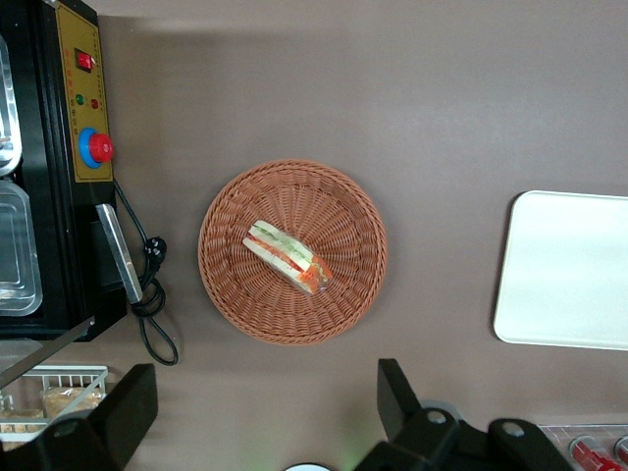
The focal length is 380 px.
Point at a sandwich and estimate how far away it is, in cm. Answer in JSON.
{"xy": [287, 256], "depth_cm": 53.8}
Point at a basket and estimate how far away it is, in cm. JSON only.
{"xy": [220, 285], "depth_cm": 61.0}
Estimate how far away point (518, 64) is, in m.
0.586
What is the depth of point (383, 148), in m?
0.611
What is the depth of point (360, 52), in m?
0.586
